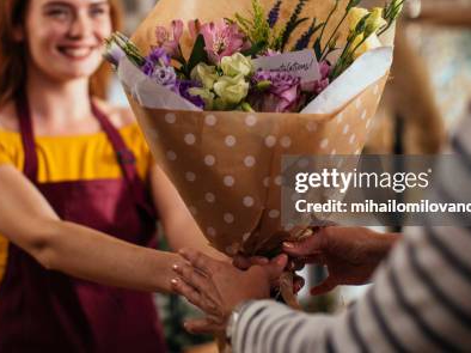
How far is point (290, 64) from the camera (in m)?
1.143
